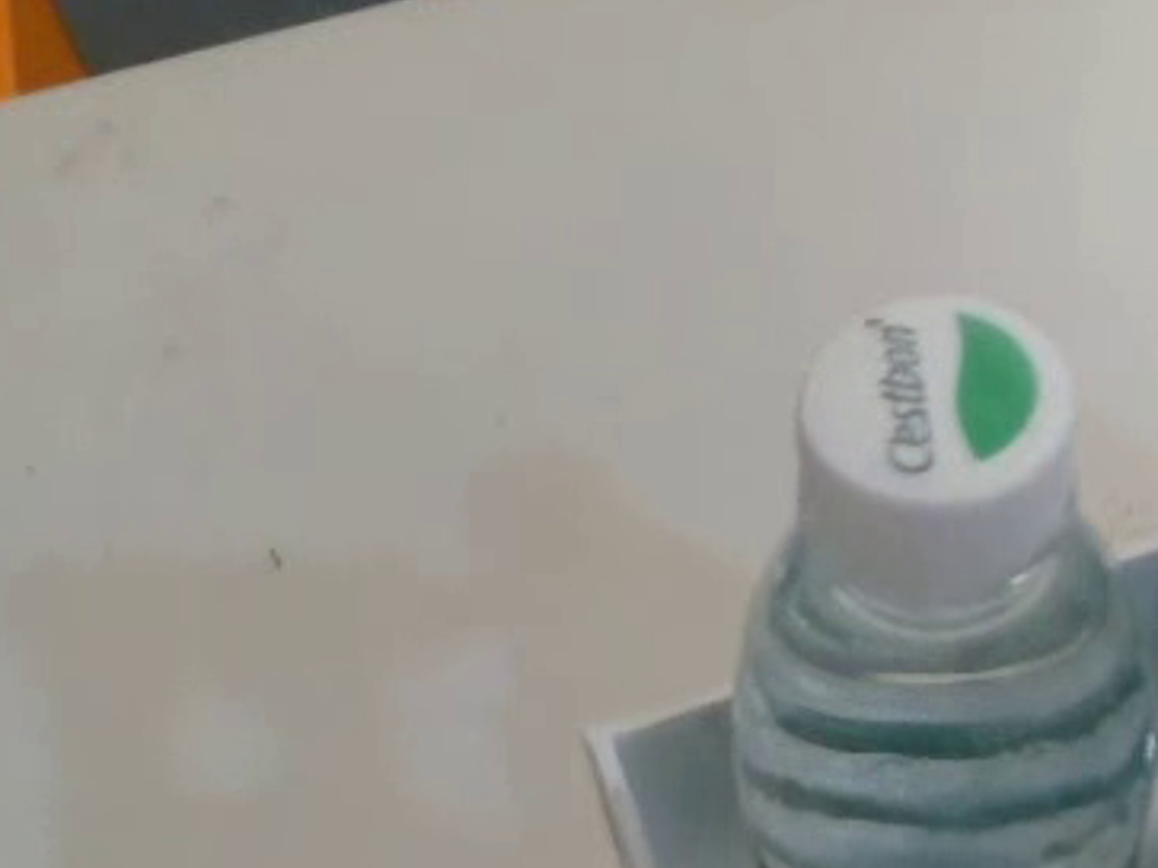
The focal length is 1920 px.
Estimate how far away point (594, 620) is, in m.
0.439
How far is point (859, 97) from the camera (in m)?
0.520
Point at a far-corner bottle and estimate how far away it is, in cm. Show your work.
Location: (942, 777)
Opposite edges: (732, 727), (1153, 727)
Size in pixels = 1153 − 732 = 421 px
Physical size ≈ 5.9 cm
Distance = focal length × physical size / size in pixels = 1920 × 5.9 / 421 = 26.9 cm
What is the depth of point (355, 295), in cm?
50.5
